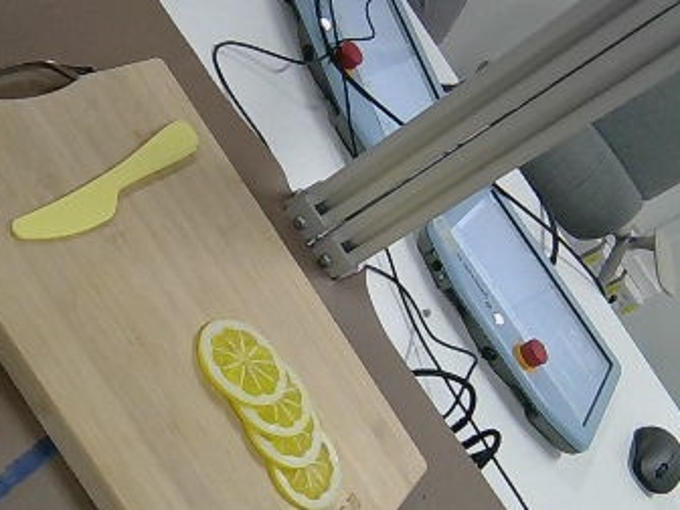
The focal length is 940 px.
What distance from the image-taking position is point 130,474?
44.1 cm

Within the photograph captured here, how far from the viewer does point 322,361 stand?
0.599m

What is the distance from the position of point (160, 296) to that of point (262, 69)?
0.492 m

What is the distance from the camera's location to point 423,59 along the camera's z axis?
1183 mm

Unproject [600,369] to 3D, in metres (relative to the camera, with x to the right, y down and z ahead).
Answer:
(0.308, 0.138, 1.153)

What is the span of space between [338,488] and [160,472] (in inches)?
5.22

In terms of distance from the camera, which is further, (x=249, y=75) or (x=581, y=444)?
(x=581, y=444)

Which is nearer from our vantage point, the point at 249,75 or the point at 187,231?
the point at 187,231

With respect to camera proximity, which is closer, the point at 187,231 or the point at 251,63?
the point at 187,231

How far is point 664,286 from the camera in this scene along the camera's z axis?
6.616ft

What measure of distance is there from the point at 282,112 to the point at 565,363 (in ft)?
1.417

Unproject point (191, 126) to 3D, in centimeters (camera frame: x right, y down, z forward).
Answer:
(-9.5, -8.2, 60.0)

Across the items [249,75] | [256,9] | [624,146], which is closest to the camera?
[249,75]

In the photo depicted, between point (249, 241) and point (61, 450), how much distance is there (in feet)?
0.690

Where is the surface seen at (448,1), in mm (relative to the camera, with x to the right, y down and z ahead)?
(159, -379, 1474)

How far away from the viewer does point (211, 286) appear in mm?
552

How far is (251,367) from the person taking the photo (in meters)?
0.531

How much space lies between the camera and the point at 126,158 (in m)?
0.543

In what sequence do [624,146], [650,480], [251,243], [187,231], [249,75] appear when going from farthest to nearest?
[624,146] > [650,480] > [249,75] > [251,243] > [187,231]

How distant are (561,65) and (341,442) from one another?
25.4 cm

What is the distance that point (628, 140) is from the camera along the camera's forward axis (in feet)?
6.896

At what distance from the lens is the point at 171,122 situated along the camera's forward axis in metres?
0.596

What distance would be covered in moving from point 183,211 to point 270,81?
0.423 m
